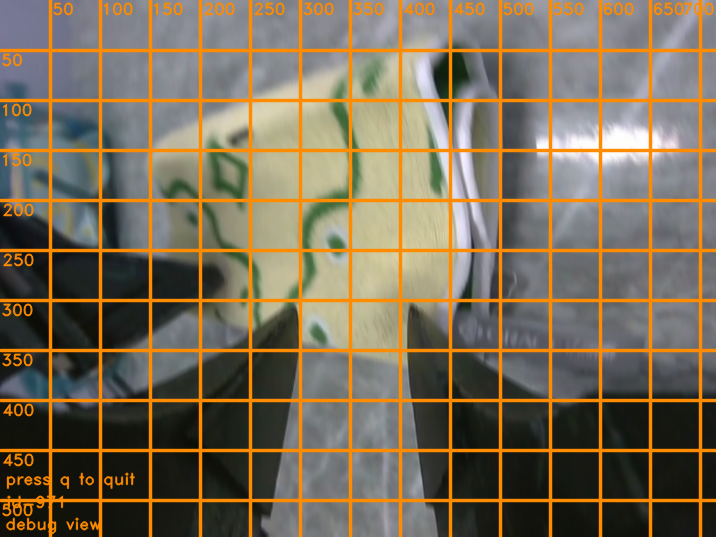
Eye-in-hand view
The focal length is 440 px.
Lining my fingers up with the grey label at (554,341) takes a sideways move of 7 centimetres right.
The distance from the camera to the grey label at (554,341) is 14 centimetres.
